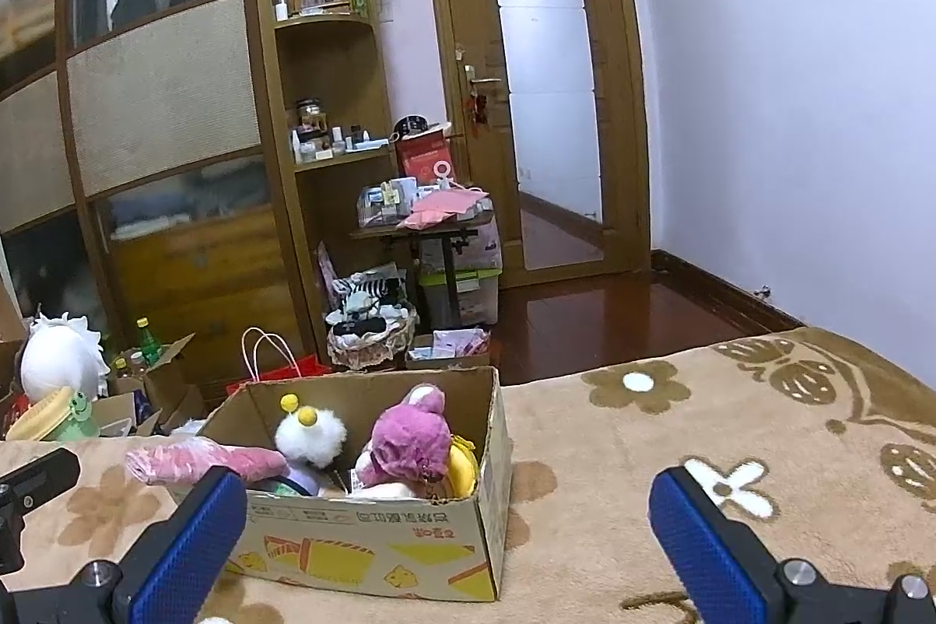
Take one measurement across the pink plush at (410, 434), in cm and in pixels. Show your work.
Actual span ≈ 4.8 cm
Edges: (371, 437), (450, 431)
Span in the image = sqrt((450 - 371)^2 + (437 - 431)^2) = 79 px
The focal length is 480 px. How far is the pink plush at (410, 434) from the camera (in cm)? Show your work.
Depth = focal length * actual span / span in the image = 480 * 4.8 / 79 = 29.2 cm
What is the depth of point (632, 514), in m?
0.343
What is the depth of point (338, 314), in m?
1.485
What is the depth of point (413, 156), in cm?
170.7
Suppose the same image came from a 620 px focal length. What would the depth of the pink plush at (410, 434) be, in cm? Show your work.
Depth = focal length * actual span / span in the image = 620 * 4.8 / 79 = 37.7 cm
